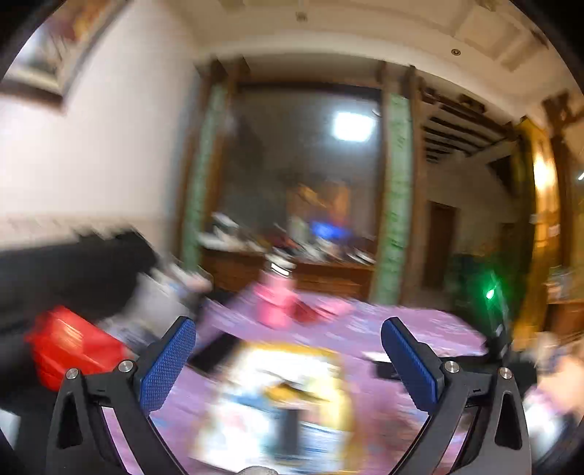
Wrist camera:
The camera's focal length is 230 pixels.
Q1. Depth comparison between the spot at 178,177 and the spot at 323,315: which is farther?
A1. The spot at 178,177 is further away.

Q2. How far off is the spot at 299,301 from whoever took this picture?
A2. The camera is 74 centimeters from the spot at 299,301.

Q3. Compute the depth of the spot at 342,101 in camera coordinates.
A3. Around 146 centimeters.

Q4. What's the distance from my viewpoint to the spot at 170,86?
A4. It's roughly 131 centimeters from the lens.

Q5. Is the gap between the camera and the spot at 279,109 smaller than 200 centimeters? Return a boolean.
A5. true

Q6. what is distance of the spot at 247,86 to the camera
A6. The camera is 156 centimeters from the spot at 247,86.

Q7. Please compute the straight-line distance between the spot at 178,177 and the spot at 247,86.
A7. Straight line: 100 centimeters.

